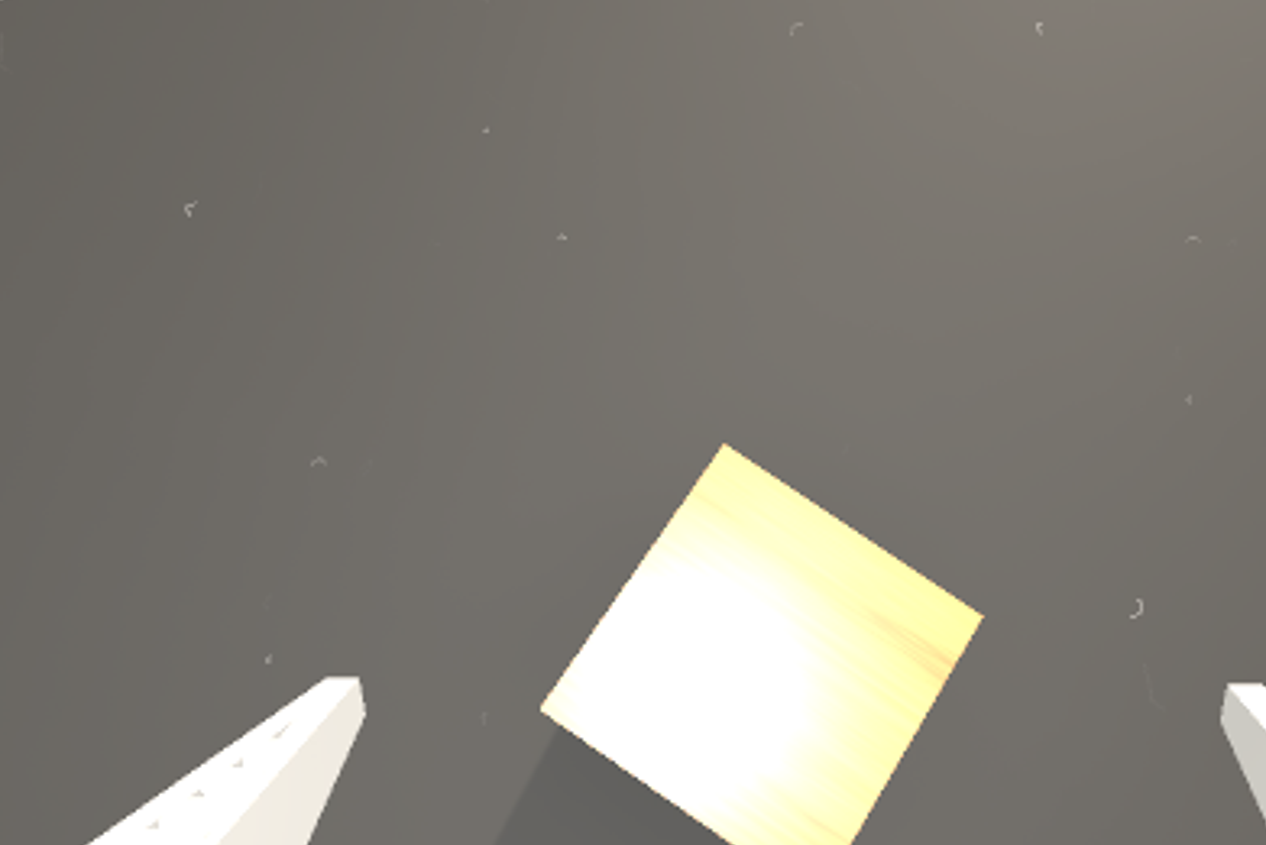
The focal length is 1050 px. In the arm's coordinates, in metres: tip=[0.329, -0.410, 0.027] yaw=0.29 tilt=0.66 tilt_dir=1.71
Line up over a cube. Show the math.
Cube: pixel (765, 671)
Where the gripper would land, going straight down: (741, 697)
Offset right in the image ~ 0.004 m
Offset up in the image ~ 0.004 m
Image right, in the arm's axes = (cos(yaw), sin(yaw)) = (cos(0.29), sin(0.29)) = (0.958, 0.286)
Image up, in the arm's axes = (-sin(yaw), cos(yaw)) = (-0.286, 0.958)
Move = offset right * image right + offset up * image up = 0.004 * (0.958, 0.286) + 0.004 * (-0.286, 0.958) = (0.003, 0.005) m
New position = tip + move = (0.329, -0.410) + (0.003, 0.005) = (0.332, -0.405) m
Distance to move = sqrt(0.003**2 + 0.005**2) = 0.006 m
Lined up to begin with (within 0.02 m)? 0.006 < 0.02, so yes
